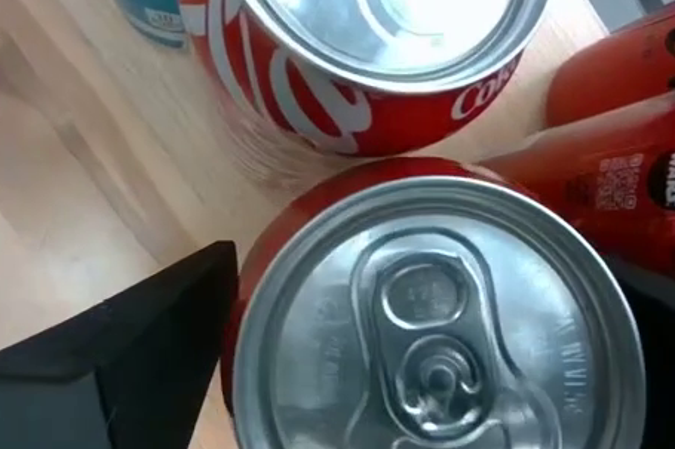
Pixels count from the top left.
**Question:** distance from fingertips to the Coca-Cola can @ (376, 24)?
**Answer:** 60 millimetres.

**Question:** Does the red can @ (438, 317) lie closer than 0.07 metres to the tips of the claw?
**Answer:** Yes.

